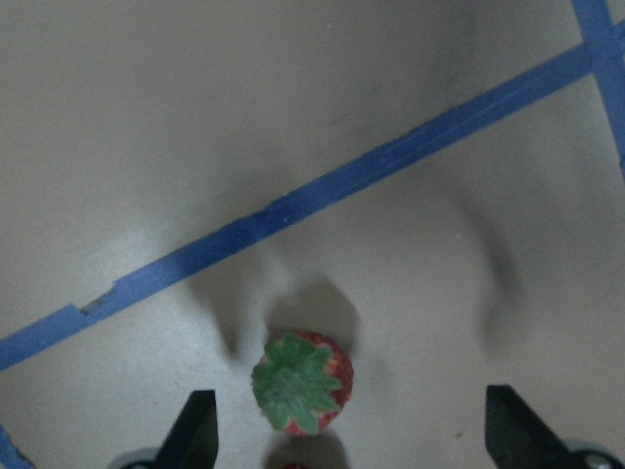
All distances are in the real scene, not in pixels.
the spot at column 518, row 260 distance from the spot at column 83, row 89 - 152 millimetres
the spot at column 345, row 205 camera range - 150 millimetres
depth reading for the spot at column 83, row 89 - 136 millimetres
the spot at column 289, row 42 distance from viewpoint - 136 millimetres
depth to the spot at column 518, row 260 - 159 millimetres
